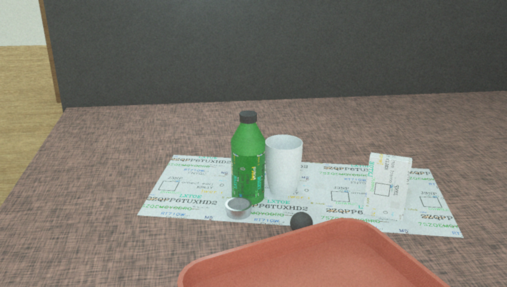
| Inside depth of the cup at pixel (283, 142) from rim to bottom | 9.6cm |
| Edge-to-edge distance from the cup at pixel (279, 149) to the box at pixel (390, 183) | 12.0cm |
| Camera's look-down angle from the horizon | 25 deg |
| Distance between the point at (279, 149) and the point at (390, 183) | 21.4cm |
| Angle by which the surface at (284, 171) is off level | 87 deg |
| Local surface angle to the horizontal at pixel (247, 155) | 89 deg |
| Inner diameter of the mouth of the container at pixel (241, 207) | 3.8cm |
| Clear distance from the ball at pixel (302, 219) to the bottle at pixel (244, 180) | 9.3cm |
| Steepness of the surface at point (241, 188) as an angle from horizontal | 90 deg |
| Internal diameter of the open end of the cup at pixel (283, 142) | 6.5cm |
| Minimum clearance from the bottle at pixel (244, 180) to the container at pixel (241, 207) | 0.4cm |
